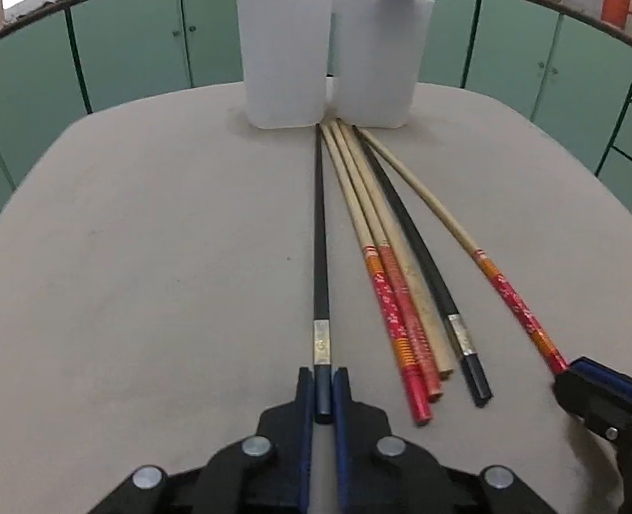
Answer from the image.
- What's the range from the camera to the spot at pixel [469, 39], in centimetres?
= 125.4
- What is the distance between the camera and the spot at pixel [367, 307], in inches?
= 5.8
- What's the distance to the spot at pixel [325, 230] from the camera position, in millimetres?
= 179
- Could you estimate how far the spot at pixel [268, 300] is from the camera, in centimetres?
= 14.9
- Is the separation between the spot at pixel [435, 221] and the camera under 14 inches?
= yes
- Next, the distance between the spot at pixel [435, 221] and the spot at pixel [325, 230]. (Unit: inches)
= 2.6
